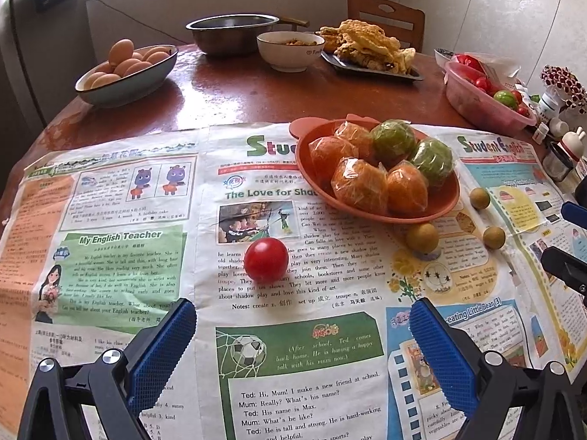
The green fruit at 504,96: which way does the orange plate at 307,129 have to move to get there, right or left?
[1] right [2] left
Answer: 1
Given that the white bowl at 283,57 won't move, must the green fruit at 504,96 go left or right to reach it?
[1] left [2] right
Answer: 1
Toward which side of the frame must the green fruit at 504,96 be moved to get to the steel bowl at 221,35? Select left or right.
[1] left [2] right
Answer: 1
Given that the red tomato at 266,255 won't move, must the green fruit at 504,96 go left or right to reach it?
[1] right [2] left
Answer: 2
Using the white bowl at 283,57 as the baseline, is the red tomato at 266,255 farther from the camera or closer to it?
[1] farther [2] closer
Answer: 2
